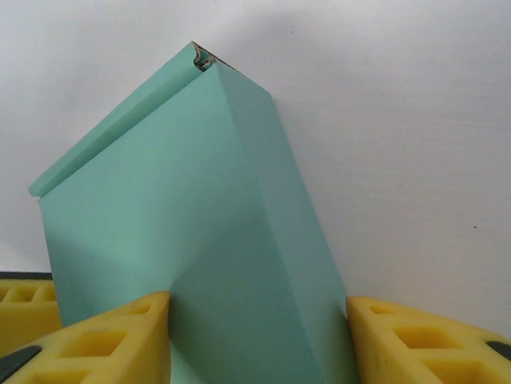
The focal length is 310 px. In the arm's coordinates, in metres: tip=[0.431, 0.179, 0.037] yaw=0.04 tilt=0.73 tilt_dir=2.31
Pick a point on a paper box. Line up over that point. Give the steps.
Paper box: pixel (200, 240)
Where the gripper would land: (260, 310)
Offset right in the image ≈ -0.009 m
Offset up in the image ≈ 0.022 m
Image right, in the arm's axes = (cos(yaw), sin(yaw)) = (cos(0.04), sin(0.04)) = (0.999, 0.040)
Image up, in the arm's axes = (-sin(yaw), cos(yaw)) = (-0.040, 0.999)
Move = offset right × image right + offset up × image up = -0.009 × (0.999, 0.040) + 0.022 × (-0.040, 0.999) = (-0.010, 0.022) m
Goal = tip + move = (0.431, 0.179) + (-0.010, 0.022) = (0.421, 0.201) m
Length of the move = √((-0.010)² + 0.022²) = 0.024 m
Lined up before the move (within 0.02 m)? 0.024 ≥ 0.02, so no
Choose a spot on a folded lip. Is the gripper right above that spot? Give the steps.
Folded lip: pixel (112, 132)
Where the gripper would land: (260, 310)
Offset right in the image ≈ -0.045 m
Offset up in the image ≈ 0.057 m
Image right, in the arm's axes = (cos(yaw), sin(yaw)) = (cos(0.04), sin(0.04)) = (0.999, 0.040)
Image up, in the arm's axes = (-sin(yaw), cos(yaw)) = (-0.040, 0.999)
Move = offset right × image right + offset up × image up = -0.045 × (0.999, 0.040) + 0.057 × (-0.040, 0.999) = (-0.047, 0.055) m
Goal = tip + move = (0.431, 0.179) + (-0.047, 0.055) = (0.384, 0.234) m
Length of the move = √((-0.047)² + 0.055²) = 0.072 m
Lined up (within 0.02 m)? 0.072 ≥ 0.02, so no
